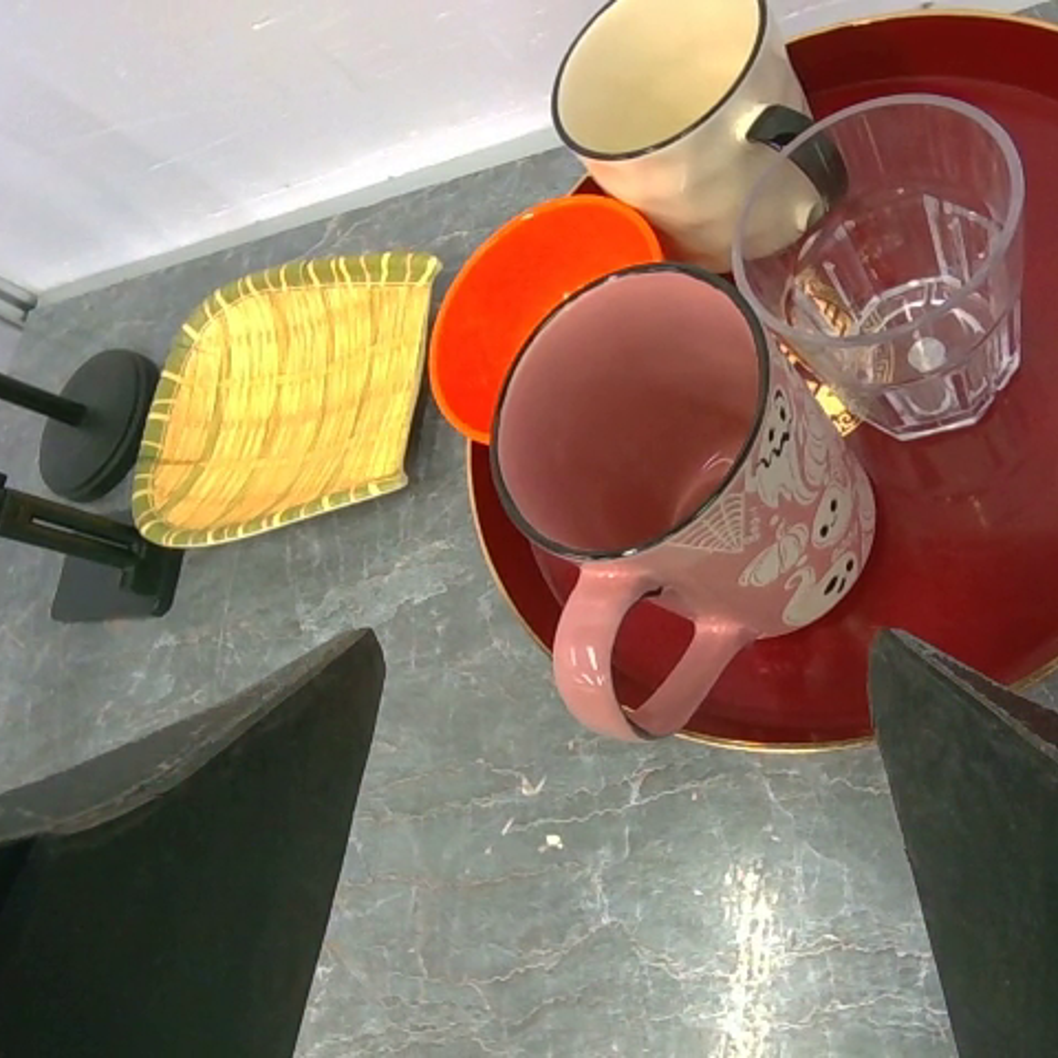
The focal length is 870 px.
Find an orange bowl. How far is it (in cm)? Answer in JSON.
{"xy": [574, 241], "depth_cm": 36.2}
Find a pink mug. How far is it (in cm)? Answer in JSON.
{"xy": [666, 452], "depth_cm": 30.6}
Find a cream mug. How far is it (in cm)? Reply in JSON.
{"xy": [675, 98], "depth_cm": 34.6}
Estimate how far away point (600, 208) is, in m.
0.345
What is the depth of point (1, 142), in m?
0.576
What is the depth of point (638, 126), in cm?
34.6
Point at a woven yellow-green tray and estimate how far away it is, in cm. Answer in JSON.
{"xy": [294, 373], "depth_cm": 50.2}
